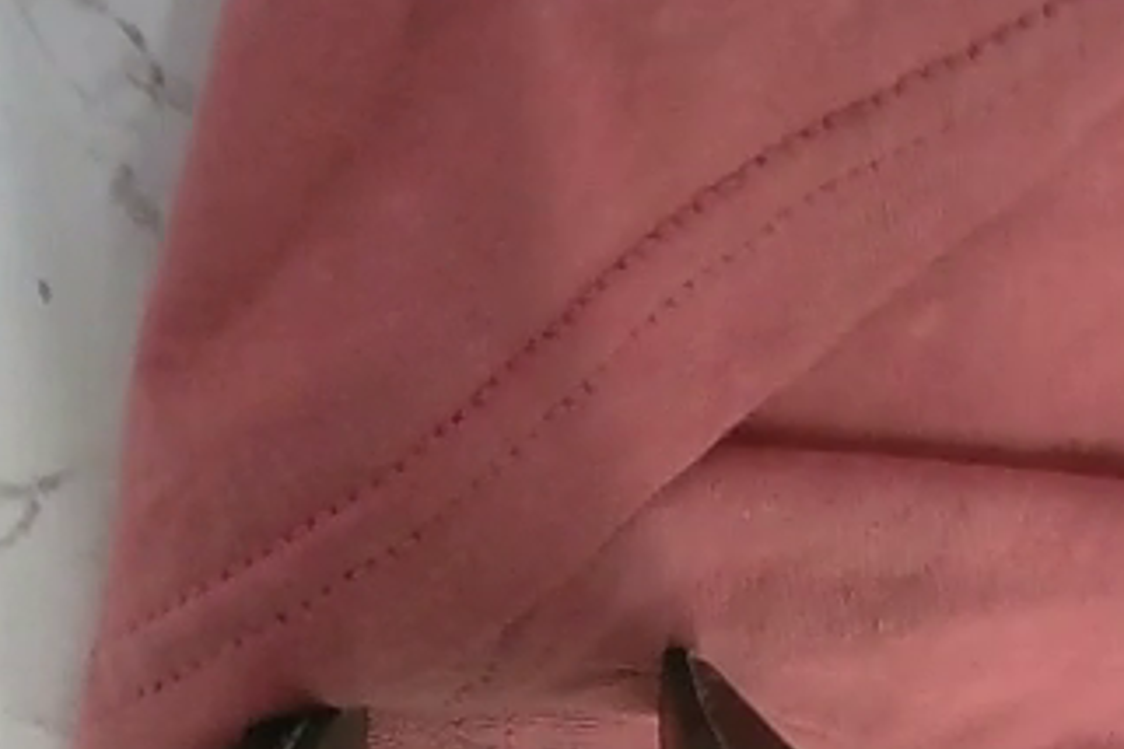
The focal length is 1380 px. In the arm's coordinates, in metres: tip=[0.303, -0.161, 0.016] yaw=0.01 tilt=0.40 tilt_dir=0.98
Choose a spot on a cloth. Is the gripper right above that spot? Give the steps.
Cloth: at (926, 204)
Going straight down, the gripper lands at: (504, 696)
Error right in the picture ≈ 0.042 m
Error up in the picture ≈ 0.052 m
Picture right, in the arm's axes = (cos(yaw), sin(yaw)) = (cos(0.01), sin(0.01)) = (1.000, 0.010)
Picture up, in the arm's axes = (-sin(yaw), cos(yaw)) = (-0.010, 1.000)
Move = error right × picture right + error up × picture up = 0.042 × (1.000, 0.010) + 0.052 × (-0.010, 1.000) = (0.041, 0.052) m
Target = tip + move = (0.303, -0.161) + (0.041, 0.052) = (0.344, -0.109) m
Distance to move = √(0.041² + 0.052²) = 0.066 m
Lined up (within 0.02 m)? 0.066 ≥ 0.02, so no
